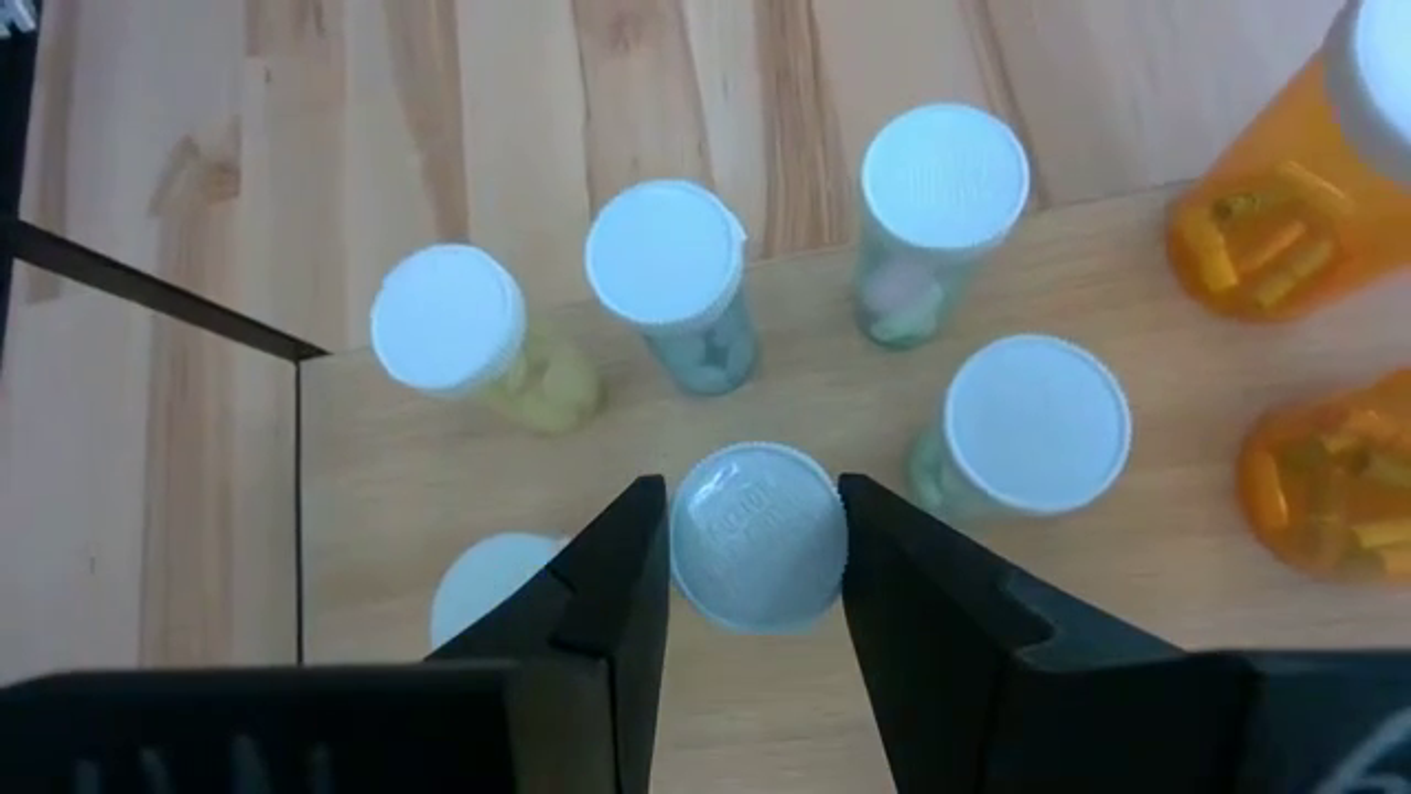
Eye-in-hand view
Query: Looking at this photo's reflection in a mirror, which side of the picture is the yellowish bottle near (457, 342) on, left or right?
Result: right
Query: Pulling a string tight with the large orange bottle near (1326, 459) as the anchor and the yellowish bottle near (457, 342) as the far end, which way does it stretch in the image, right or left?
Result: left
